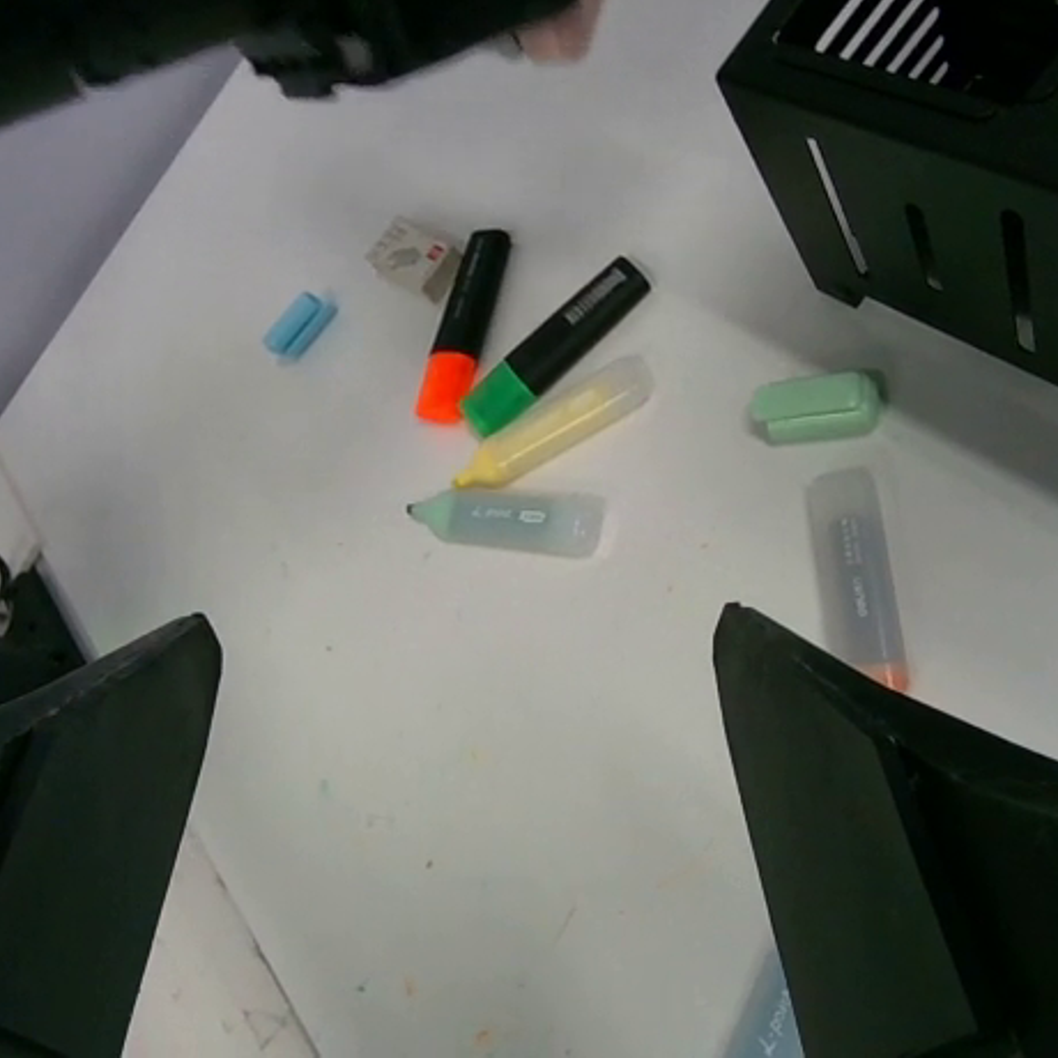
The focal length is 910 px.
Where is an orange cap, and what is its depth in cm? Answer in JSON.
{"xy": [449, 369], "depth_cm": 44.6}
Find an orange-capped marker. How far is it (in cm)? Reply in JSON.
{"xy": [484, 265], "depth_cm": 45.8}
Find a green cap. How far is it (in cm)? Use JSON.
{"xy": [500, 401], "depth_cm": 42.6}
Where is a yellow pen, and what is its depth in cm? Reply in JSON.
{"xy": [562, 424], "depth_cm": 40.6}
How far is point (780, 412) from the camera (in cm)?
34.8
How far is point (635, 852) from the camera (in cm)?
34.0
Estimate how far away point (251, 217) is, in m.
0.60
